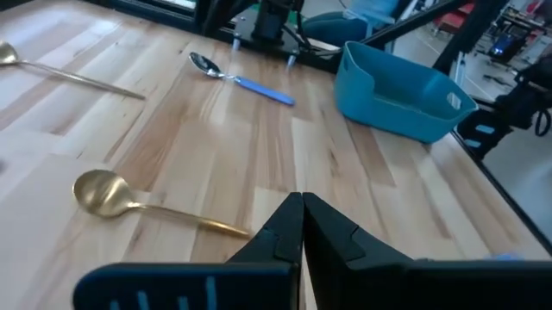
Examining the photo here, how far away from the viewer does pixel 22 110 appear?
259mm

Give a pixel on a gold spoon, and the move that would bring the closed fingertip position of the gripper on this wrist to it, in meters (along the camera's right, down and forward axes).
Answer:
[113,194], offset (-0.140, 0.010, 0.109)

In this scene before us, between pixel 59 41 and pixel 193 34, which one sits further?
pixel 193 34

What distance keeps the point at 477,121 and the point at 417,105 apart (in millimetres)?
221

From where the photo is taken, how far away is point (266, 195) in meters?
0.27

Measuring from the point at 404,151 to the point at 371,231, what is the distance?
189 mm

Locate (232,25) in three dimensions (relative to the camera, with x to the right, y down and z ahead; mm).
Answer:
(-91, -264, 556)

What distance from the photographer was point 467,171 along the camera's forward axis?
1.386 ft

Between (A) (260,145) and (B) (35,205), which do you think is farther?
(A) (260,145)

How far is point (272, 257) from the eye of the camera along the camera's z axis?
2.32 inches

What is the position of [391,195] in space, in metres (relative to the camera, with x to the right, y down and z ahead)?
(0.133, 0.044, 0.327)

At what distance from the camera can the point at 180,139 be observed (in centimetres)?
29.3

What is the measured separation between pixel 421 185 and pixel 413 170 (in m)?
0.03

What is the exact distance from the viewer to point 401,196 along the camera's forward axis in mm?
330

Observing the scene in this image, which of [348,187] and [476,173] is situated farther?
[476,173]

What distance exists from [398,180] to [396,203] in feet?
0.15

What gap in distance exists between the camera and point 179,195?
0.792 feet

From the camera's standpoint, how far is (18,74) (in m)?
0.29
